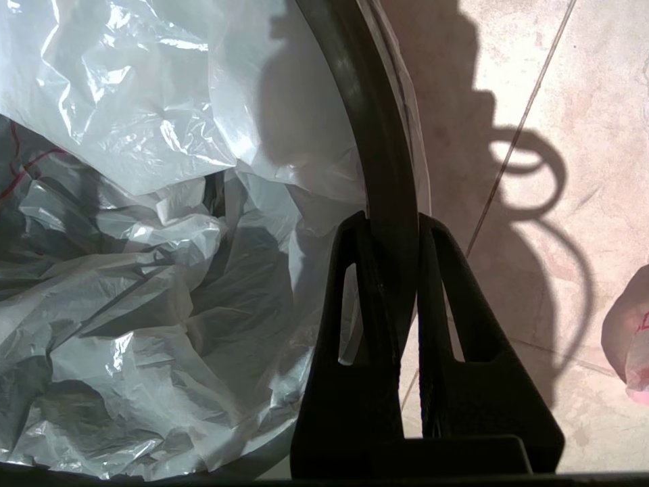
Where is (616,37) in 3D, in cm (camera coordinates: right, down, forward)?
(20.3, -14.3, 28.4)

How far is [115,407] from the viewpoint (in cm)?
18.5

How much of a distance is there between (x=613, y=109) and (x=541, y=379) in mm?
262

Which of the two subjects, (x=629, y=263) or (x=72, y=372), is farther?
(x=629, y=263)

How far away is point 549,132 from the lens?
12.65 inches

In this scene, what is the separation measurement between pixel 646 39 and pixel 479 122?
0.399 ft

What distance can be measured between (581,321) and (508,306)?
2.65 inches

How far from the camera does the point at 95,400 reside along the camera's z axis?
18.7 centimetres

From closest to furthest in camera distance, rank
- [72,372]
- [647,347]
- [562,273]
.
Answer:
1. [72,372]
2. [647,347]
3. [562,273]

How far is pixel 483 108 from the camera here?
1.073ft

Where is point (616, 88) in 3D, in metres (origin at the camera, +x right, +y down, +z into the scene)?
(0.212, -0.112, 0.297)

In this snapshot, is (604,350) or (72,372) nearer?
(72,372)

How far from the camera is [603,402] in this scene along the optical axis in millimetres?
410

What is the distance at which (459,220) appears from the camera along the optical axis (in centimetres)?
36.9

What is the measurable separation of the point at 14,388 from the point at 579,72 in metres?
0.377

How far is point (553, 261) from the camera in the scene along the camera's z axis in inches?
14.30

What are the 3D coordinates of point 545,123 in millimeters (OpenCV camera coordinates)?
(169, -92, 319)

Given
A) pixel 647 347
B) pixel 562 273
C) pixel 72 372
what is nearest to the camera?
pixel 72 372

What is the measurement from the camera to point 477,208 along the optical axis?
361 mm

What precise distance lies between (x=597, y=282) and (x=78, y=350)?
38.3 centimetres

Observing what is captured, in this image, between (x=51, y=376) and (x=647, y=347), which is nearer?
(x=51, y=376)

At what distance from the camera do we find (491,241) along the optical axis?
0.370 meters

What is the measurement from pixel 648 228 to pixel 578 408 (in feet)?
0.660
